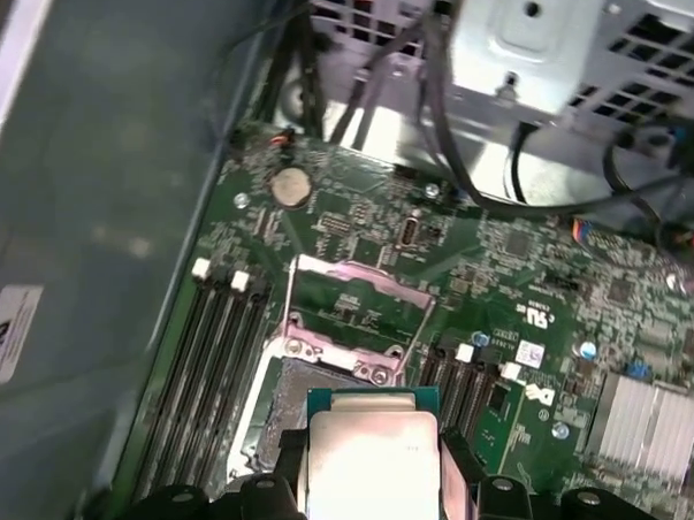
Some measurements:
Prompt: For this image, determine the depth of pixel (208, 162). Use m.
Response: Maybe 0.235 m.

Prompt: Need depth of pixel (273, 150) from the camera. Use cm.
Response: The depth is 24.6 cm.

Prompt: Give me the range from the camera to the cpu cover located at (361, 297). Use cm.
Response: Roughly 23.9 cm.

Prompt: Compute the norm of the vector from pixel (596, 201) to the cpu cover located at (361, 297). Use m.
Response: Roughly 0.128 m.

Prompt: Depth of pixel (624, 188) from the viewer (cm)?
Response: Maybe 22.8 cm.

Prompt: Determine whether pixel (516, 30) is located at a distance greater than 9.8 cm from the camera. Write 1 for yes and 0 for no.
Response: 1

